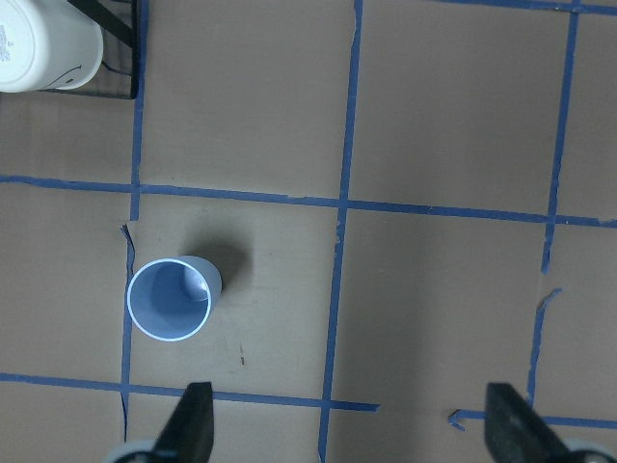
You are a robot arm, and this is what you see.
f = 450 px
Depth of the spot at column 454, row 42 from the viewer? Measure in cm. About 50.0 cm.
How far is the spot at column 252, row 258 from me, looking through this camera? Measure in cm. 52.1 cm, roughly.
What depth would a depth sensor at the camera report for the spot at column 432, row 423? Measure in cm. Looks like 53.4 cm.
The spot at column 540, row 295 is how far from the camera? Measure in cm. I'd estimate 52.1 cm.
